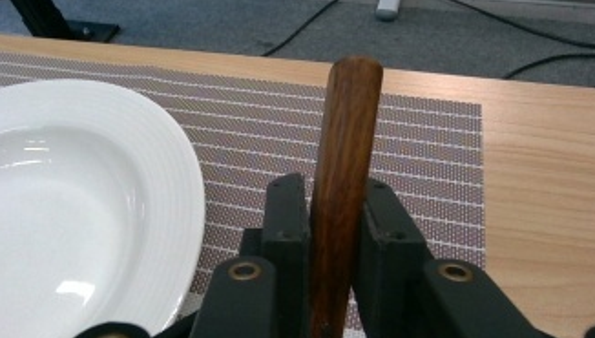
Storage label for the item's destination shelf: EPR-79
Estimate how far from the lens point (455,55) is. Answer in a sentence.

Along the camera's viewing axis, point (455,55) is 1.297 m out.

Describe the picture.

A black gripper holds a brown wooden stick upright over a striped mat on a wooden table, with a white plate on the left.

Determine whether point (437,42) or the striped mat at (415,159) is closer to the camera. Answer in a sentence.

Of the striped mat at (415,159) and point (437,42), the one nearer the lens is the striped mat at (415,159).

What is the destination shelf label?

EPR-79

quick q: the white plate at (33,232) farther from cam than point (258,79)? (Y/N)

N

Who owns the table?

I can't tell from the photo who owns it.

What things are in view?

Wooden stick, white plate, striped mat, table, black gripper, cables

